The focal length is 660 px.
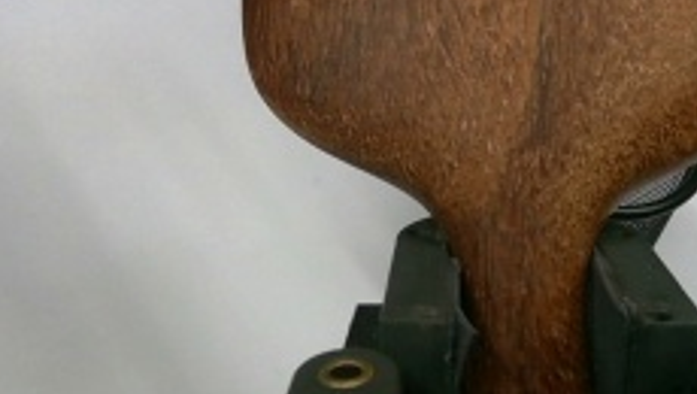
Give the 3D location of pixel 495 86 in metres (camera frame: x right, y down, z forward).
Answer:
(0.021, -0.015, 0.090)

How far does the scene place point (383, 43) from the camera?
0.093 m

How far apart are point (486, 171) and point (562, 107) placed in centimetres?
1.4

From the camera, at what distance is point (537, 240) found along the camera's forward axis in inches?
3.43

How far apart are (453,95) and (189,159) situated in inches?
12.13

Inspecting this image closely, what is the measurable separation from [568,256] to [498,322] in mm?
13

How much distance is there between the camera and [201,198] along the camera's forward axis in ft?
1.199

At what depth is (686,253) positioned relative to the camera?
0.324 m

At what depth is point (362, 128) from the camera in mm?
92

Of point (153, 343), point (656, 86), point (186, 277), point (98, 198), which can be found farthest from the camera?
point (98, 198)

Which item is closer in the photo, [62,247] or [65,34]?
[62,247]

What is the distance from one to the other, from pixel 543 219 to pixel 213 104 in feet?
1.127

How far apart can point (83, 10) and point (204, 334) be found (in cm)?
26.2

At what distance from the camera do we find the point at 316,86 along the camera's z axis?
94mm

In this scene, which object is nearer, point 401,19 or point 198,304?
point 401,19

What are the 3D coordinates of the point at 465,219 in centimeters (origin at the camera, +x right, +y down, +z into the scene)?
(1.6, 0.3, 9.0)

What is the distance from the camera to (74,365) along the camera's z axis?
0.309 m

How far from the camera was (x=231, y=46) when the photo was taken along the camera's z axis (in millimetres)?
442

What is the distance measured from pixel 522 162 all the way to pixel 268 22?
4.1 centimetres

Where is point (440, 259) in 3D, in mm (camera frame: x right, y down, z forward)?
(13, 9, 91)

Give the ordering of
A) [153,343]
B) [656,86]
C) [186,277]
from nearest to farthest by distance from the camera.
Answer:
1. [656,86]
2. [153,343]
3. [186,277]

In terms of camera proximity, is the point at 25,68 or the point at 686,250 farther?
the point at 25,68

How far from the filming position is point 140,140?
1.291 feet
